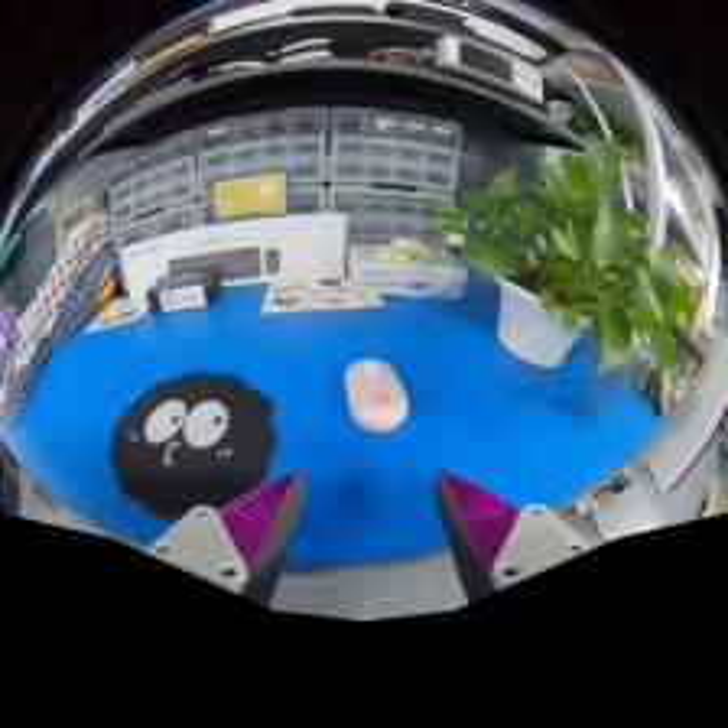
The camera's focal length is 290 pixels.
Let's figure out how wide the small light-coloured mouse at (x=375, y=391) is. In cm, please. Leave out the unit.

5.4

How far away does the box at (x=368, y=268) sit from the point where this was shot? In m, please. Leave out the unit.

0.488

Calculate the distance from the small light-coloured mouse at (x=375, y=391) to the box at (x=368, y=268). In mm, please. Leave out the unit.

289

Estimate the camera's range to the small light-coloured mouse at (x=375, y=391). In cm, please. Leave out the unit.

27.6

